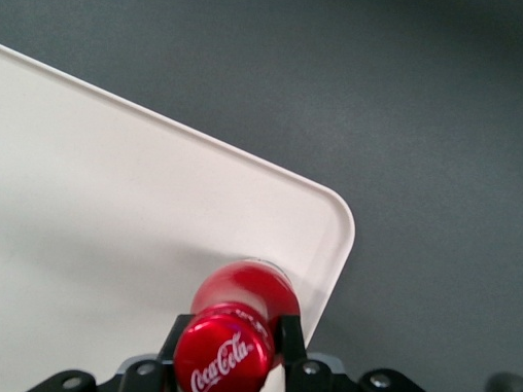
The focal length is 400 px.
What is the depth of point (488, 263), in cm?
31.4
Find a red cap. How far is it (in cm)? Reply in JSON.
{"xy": [224, 351], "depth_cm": 11.1}
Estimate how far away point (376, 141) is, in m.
0.306
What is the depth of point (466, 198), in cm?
31.1
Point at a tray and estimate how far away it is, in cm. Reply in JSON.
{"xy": [80, 212], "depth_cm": 29.9}
